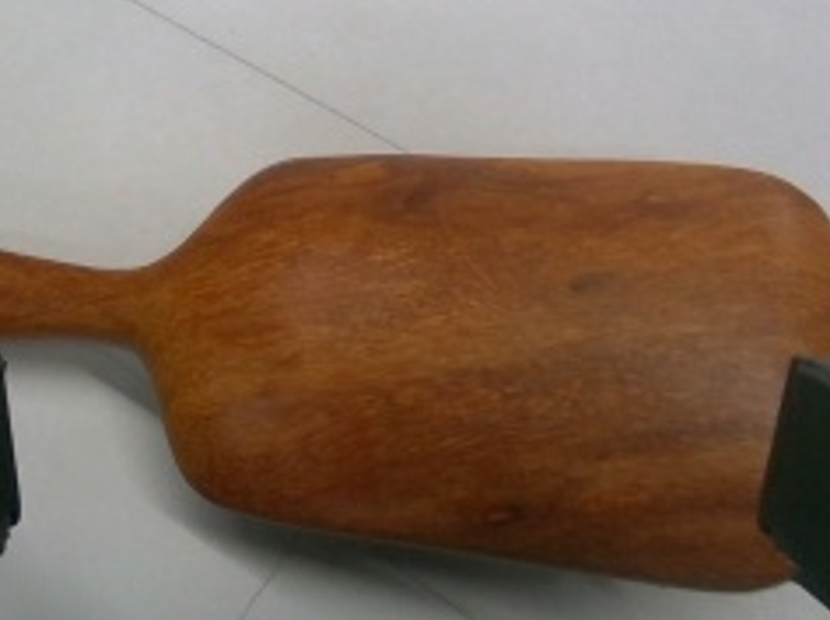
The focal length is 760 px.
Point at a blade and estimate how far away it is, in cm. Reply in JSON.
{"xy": [485, 355], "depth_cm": 14.1}
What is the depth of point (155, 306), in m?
0.165
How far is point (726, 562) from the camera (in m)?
0.128
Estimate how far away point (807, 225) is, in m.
0.141
